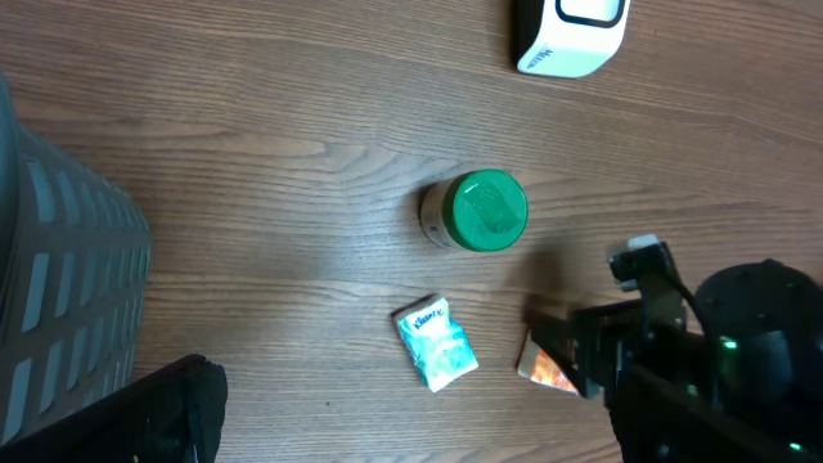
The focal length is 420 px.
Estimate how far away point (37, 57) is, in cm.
31.7
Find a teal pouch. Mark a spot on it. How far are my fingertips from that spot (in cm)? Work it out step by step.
Where the fingertips would meet: at (408, 380), depth ≈ 9.5 cm
Teal pouch: at (432, 335), depth ≈ 36.9 cm
Forward = object depth - fingertip depth = 36.9 - 9.5 = 27.4 cm
Right of the fingertips ≈ 1.8 cm
Down from the fingertips ≈ 5.7 cm
Straight-line distance = √(forward² + right² + down²) = √(27.4² + 1.8² + 5.7²) = 28.0 cm
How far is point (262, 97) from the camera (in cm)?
36.1
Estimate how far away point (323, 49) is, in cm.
37.5
